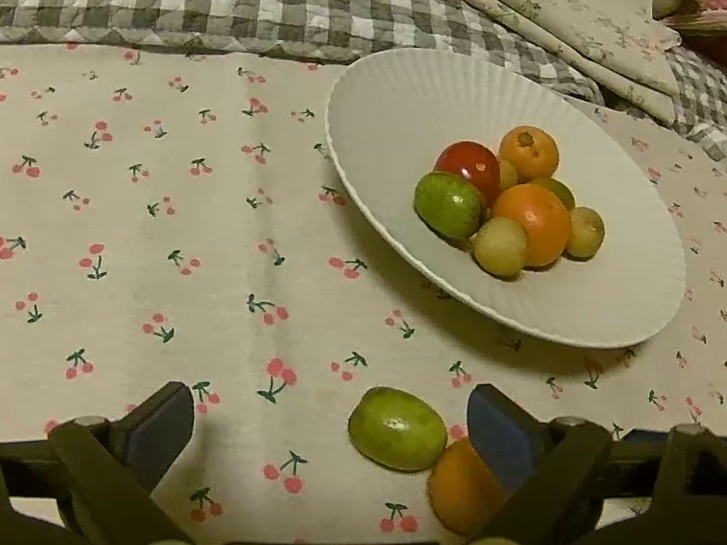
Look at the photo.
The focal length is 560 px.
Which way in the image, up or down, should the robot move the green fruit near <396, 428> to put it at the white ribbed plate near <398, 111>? up
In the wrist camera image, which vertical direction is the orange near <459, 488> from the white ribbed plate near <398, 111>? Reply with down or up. down
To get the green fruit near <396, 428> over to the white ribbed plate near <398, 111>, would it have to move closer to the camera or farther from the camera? farther
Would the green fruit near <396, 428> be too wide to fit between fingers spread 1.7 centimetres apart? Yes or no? yes
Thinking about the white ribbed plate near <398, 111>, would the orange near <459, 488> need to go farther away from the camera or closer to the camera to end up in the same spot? farther
